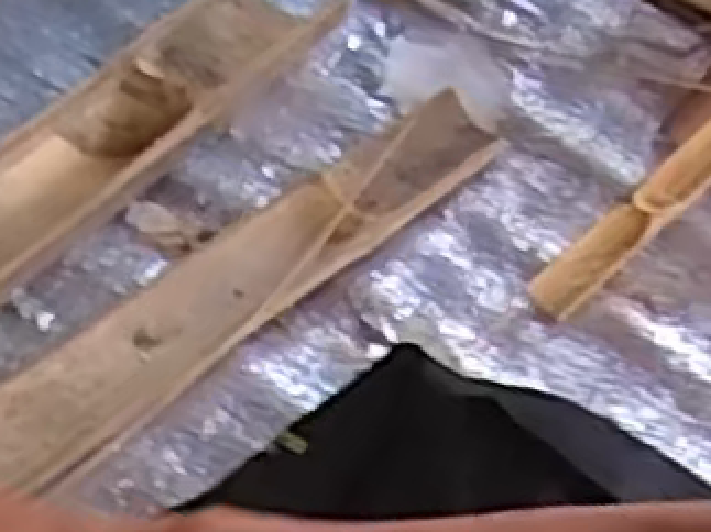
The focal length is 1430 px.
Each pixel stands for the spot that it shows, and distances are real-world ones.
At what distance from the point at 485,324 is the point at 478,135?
17.2 centimetres

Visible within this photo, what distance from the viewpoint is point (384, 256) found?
0.98m

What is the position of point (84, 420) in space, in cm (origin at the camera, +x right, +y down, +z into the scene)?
(-16.3, 9.4, 85.3)

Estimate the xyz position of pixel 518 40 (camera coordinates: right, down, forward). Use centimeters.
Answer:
(12.7, -17.6, 111.8)

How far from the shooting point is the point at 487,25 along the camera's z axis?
113.2 centimetres

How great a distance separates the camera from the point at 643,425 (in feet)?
2.99

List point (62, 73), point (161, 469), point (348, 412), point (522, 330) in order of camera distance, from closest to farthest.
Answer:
point (348, 412) → point (161, 469) → point (522, 330) → point (62, 73)

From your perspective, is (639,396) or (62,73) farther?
(62,73)

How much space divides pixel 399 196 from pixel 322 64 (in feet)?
0.44

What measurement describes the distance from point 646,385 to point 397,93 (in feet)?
0.97

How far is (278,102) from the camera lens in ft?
3.42

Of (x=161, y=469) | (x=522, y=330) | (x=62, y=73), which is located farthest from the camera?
(x=62, y=73)

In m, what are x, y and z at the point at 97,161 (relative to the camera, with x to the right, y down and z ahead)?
(-0.179, -0.073, 0.983)

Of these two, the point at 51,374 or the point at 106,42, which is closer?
the point at 51,374

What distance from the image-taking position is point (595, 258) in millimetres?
957

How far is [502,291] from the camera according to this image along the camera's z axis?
0.96 m

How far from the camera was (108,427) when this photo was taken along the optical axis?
0.86m

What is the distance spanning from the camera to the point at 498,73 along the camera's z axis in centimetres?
109.3

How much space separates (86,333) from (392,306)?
0.672ft

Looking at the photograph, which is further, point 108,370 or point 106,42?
point 106,42

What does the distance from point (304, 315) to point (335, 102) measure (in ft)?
0.65

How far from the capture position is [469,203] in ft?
3.31

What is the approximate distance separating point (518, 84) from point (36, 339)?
1.368 feet
